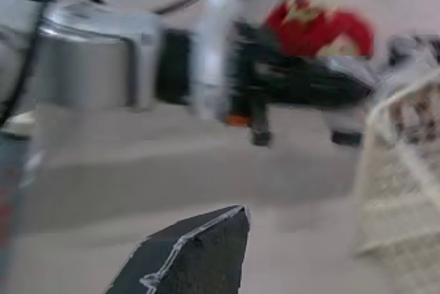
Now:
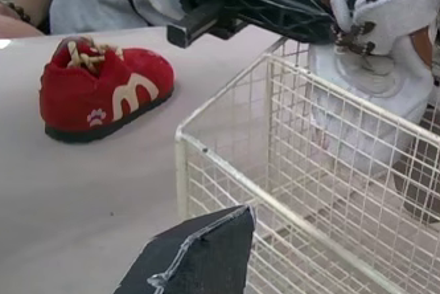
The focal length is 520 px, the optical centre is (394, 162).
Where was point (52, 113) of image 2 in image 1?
hidden
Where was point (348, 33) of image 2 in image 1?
moved
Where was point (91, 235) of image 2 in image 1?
[270, 189]
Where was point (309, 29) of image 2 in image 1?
moved
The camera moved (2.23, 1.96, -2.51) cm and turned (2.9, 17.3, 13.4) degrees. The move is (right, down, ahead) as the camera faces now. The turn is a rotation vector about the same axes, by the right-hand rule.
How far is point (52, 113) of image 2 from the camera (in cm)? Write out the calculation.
Same point in image 1: hidden, so can't triangulate
Depth by eye ≈ 42.0 cm
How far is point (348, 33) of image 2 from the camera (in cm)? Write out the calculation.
Same point in image 1: it moved, so can't triangulate
Depth by eye ≈ 25.1 cm
